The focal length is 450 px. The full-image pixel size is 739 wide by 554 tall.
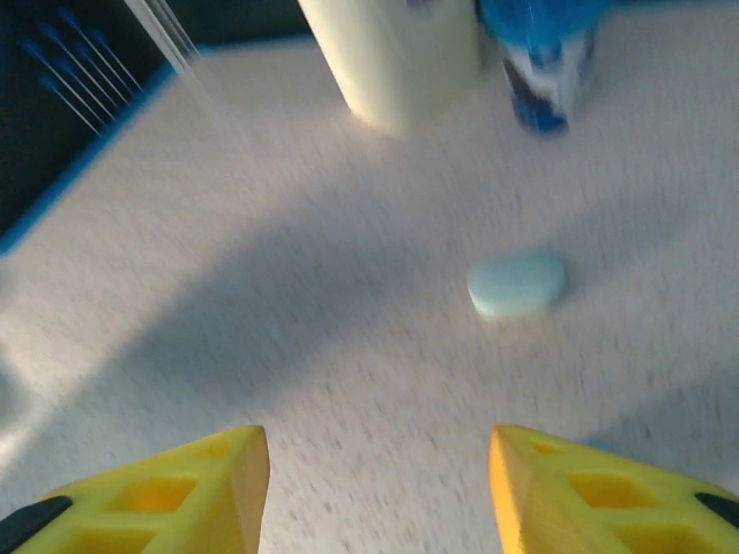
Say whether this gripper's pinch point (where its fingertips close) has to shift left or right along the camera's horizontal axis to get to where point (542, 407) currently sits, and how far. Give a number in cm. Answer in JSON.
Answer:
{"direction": "right", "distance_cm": 9.7}

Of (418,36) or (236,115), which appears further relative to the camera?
(236,115)

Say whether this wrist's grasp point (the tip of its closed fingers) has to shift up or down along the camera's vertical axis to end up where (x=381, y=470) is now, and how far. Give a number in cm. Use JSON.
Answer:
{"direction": "down", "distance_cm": 7.8}

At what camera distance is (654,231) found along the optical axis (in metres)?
0.296

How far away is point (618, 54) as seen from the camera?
15.95 inches

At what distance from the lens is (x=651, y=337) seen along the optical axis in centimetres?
26.0

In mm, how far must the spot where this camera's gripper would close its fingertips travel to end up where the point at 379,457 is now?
194

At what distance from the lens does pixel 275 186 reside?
18.29 inches

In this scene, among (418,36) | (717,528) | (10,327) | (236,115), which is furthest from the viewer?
(236,115)

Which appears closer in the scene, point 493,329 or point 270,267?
point 493,329

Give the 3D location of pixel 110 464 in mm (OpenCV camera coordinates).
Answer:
(-196, 137, 336)

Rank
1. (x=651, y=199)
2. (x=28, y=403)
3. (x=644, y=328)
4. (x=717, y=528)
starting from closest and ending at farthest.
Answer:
1. (x=717, y=528)
2. (x=644, y=328)
3. (x=651, y=199)
4. (x=28, y=403)

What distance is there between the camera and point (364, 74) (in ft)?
1.337

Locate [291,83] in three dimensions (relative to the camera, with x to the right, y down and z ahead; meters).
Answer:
(-0.102, -0.255, 0.578)

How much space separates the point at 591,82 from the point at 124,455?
0.493 meters

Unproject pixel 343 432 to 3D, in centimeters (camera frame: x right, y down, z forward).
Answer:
(-1.8, 9.7, 29.0)

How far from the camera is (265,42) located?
708 millimetres

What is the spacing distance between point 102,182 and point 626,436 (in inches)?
25.64

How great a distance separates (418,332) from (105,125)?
0.674m

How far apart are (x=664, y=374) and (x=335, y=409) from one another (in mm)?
196

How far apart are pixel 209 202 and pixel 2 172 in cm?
35.8

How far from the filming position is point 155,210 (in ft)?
1.695

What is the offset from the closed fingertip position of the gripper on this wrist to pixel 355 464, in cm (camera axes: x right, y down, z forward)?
(-1.1, 7.7, 18.3)

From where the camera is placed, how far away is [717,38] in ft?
1.234

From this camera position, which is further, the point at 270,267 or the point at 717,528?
the point at 270,267

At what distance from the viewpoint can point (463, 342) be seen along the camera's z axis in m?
0.298

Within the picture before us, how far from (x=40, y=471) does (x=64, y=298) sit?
19.4 centimetres
